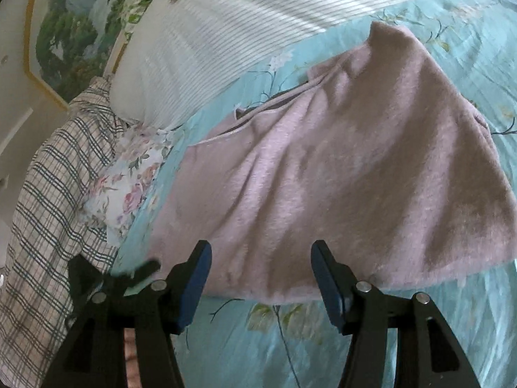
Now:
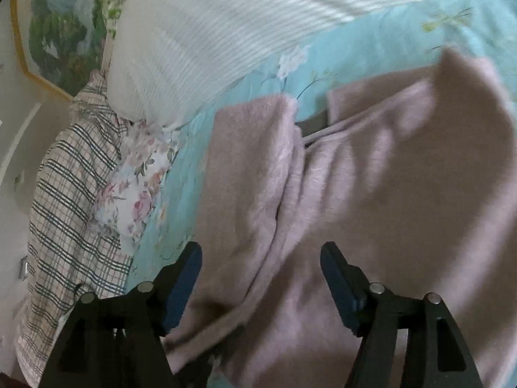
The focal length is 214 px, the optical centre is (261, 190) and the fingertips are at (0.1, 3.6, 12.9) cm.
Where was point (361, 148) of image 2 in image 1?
[328, 90]
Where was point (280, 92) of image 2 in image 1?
[271, 82]
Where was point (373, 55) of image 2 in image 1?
[338, 48]
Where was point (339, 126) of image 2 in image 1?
[313, 82]
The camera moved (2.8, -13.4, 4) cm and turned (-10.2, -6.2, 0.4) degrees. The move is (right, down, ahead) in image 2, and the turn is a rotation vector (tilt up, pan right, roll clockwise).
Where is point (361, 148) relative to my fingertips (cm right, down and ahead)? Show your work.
Same point in image 1: (328, 90)
Lens distortion: too large to triangulate
Depth: about 16.3 cm
Right of the camera: about 8.4 cm
Down from the camera: about -3.5 cm
From the fingertips = (right, down, depth) - fingertips = (8.4, -3.5, 16.3) - (0.1, 3.6, 12.9) = (8.3, -7.1, 3.4) cm
Between the fingers? no
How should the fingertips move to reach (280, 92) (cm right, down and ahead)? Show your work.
Same point in image 1: (271, 82)
Lens distortion: too large to triangulate
Depth: about 29.0 cm
Right of the camera: about 2.9 cm
Down from the camera: about -14.5 cm
From the fingertips = (right, down, depth) - fingertips = (2.9, -14.5, 29.0) - (0.1, 3.6, 12.9) = (2.8, -18.1, 16.1) cm
Between the fingers? no
